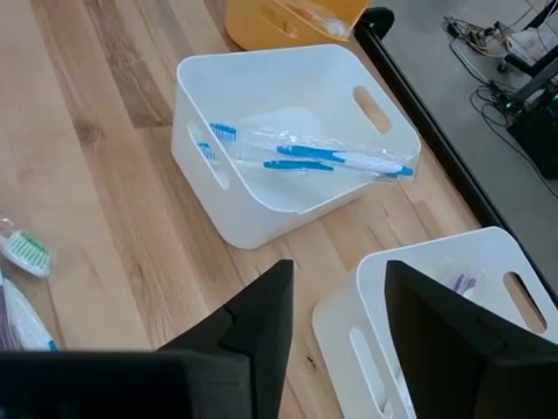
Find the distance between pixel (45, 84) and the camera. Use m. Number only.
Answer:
0.317
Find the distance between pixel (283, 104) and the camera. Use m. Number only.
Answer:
0.396
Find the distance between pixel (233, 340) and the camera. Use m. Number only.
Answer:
0.062
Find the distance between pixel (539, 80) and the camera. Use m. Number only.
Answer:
2.567
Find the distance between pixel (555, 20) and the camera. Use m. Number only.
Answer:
2.954
